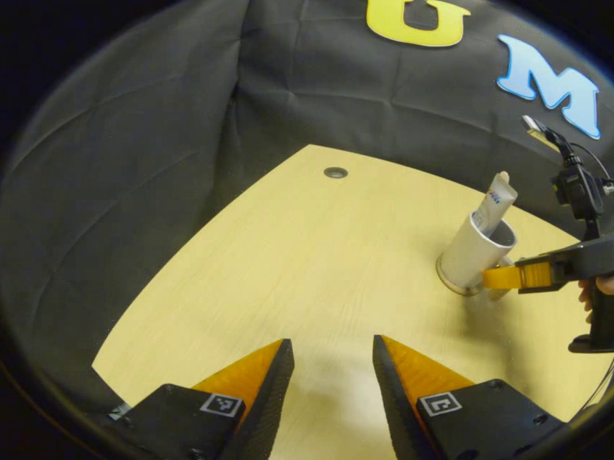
### Am I right that the spot at (337, 176) is closer to the camera than the coaster at (447, 283), or not?
[A] No [B] Yes
A

### In terms of distance from the camera, by what margin does the spot at (260, 101) exceed the spot at (304, 397)?
[A] 39.9 centimeters [B] 59.1 centimeters
B

### What's the camera depth reading for the spot at (184, 153)?
[A] 116.7 centimeters [B] 75.9 centimeters [C] 179.5 centimeters [D] 276.2 centimeters
B

### How far does the spot at (252, 366) lie from the point of view of this shot?
[A] 6.5 centimeters [B] 4.0 centimeters [C] 10.5 centimeters
C

### Measure the spot at (471, 282) to the coaster at (447, 283), straight line.
[A] 0.4 centimeters [B] 0.9 centimeters [C] 4.2 centimeters [D] 2.0 centimeters
C

### distance from camera to the spot at (471, 282)?
[A] 13.3 centimeters [B] 28.8 centimeters
B

